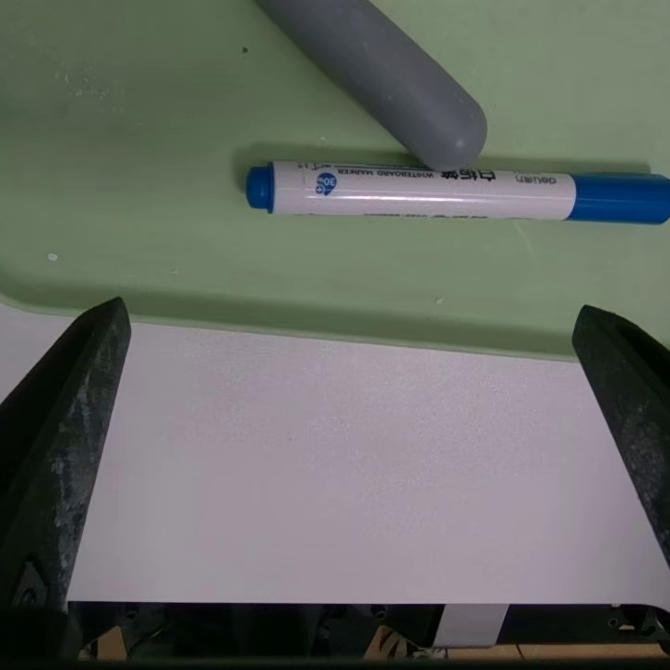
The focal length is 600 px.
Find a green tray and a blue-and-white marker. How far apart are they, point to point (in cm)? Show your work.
Green tray: pixel (82, 140), depth ≈ 18.2 cm
Blue-and-white marker: pixel (416, 190), depth ≈ 18.8 cm
Gap across the image ≈ 10.4 cm
Depth gap = 18.8 − 18.2 = 0.6 cm
Distance = √(gap across the image² + depth gap²) = √(10.4² + 0.6²) = 10.4 cm
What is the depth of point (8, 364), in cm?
21.0
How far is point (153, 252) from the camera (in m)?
0.200
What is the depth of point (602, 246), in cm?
22.3
